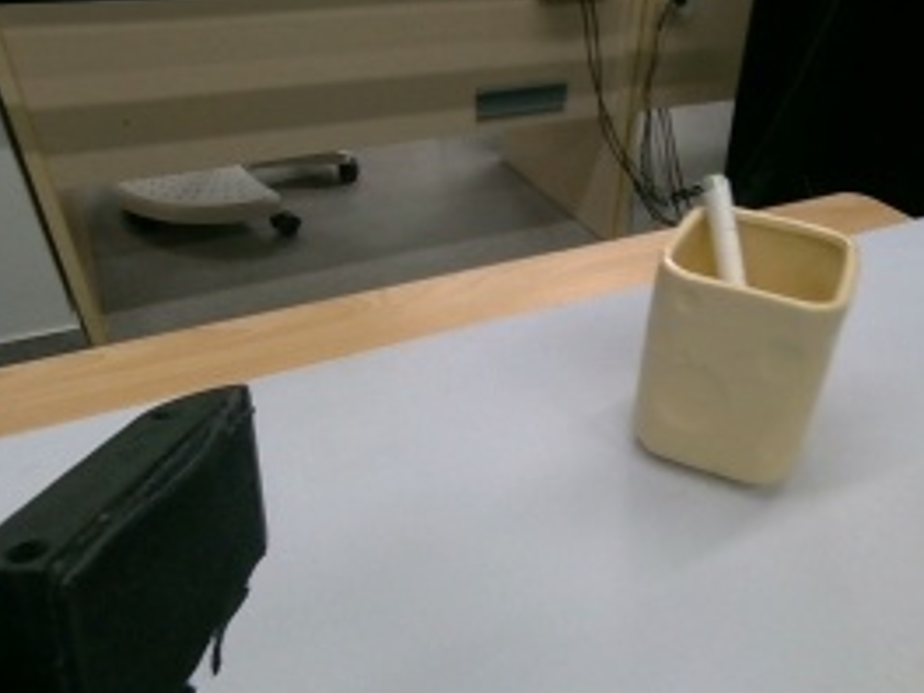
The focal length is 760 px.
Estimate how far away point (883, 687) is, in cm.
29.6
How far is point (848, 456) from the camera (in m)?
0.402
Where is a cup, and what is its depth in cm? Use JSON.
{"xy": [740, 341], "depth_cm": 32.6}
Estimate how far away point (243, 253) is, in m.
1.790
